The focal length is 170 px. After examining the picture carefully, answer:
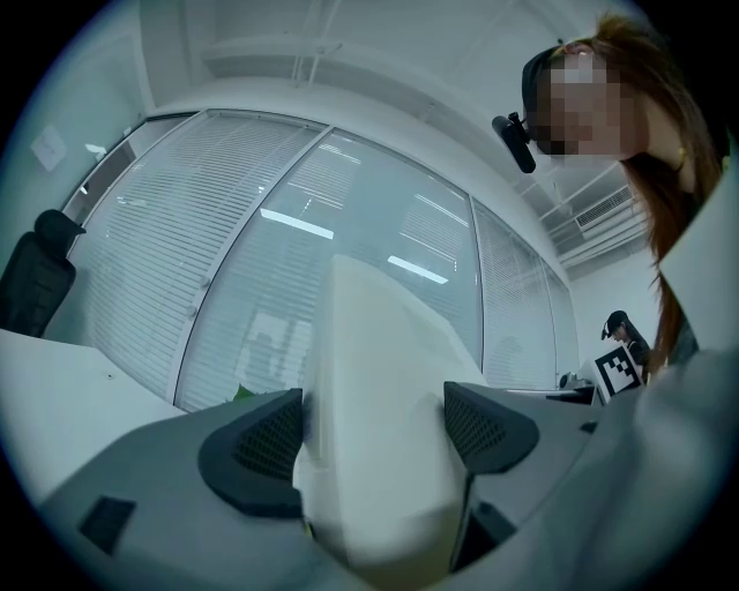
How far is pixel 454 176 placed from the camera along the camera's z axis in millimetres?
1024

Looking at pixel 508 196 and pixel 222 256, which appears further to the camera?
pixel 508 196

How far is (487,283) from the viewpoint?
82.0cm

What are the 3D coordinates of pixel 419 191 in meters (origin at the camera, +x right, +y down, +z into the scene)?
(0.260, -0.586, 0.849)

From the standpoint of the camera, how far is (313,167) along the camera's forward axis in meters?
0.657

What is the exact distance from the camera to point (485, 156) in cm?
144.3

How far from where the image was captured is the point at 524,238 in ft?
3.866

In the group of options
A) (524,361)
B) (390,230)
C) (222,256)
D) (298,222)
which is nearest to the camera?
(222,256)

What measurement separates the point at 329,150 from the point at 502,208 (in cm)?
140.8

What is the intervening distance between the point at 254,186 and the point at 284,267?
0.387 meters

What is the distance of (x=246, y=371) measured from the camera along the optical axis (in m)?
0.388

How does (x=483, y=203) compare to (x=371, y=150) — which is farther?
(x=483, y=203)

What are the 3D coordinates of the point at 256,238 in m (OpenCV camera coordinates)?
(-0.378, -0.195, 0.494)

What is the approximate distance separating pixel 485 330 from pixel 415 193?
0.777m

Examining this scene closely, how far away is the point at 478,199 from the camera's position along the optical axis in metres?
1.035

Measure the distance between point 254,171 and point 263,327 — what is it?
653mm

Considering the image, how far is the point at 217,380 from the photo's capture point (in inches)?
13.73
